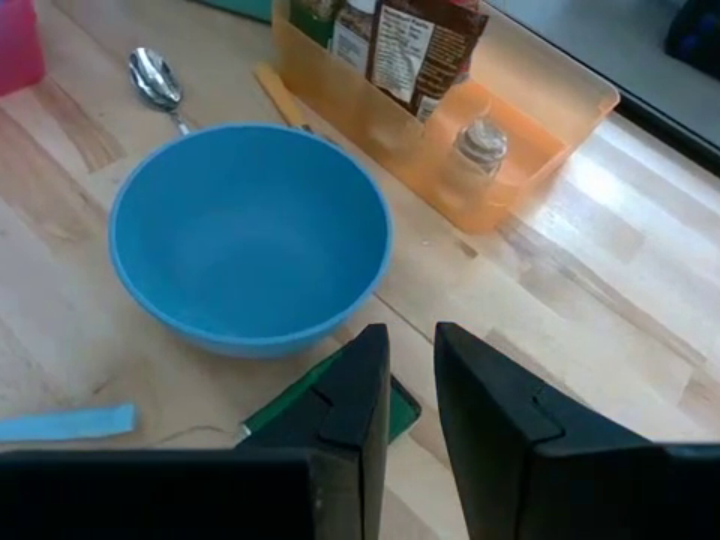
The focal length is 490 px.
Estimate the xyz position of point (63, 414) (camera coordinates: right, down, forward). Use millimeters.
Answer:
(-152, 74, 256)

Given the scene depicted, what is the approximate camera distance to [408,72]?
0.371m

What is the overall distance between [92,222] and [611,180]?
0.430 m

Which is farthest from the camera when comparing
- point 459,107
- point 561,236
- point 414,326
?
point 459,107

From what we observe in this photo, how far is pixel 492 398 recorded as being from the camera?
7.4cm

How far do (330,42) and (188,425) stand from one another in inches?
11.97

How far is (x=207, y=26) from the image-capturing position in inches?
18.42

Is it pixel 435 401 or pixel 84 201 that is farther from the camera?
pixel 84 201

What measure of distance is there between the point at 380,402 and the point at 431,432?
23.5 cm

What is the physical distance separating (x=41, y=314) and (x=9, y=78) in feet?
0.668

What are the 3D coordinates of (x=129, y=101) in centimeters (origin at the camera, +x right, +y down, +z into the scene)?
(-18.6, -13.6, 39.9)

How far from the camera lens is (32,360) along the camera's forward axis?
0.279 metres

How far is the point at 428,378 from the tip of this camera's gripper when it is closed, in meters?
0.210

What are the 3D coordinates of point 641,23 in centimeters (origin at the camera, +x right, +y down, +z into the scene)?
(143.3, -125.7, 241.5)

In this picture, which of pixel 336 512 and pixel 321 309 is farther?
pixel 321 309

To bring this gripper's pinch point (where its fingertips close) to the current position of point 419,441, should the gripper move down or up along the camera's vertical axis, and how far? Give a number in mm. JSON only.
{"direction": "down", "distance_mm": 84}

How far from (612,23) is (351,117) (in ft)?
8.511

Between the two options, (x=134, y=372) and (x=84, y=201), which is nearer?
(x=134, y=372)

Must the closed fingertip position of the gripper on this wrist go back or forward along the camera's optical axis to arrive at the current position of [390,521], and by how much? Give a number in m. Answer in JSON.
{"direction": "forward", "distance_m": 0.154}

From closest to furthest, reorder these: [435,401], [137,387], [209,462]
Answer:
[209,462]
[137,387]
[435,401]

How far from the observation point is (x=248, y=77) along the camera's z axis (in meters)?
0.438

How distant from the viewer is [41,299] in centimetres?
29.9

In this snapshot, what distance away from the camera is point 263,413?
0.835ft

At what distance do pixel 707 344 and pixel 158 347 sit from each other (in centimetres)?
38.8

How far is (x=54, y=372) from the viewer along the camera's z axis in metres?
0.277

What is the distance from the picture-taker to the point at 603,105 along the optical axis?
404mm

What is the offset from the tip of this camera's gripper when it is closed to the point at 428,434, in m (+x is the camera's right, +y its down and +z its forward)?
(0.027, 0.080, 0.183)
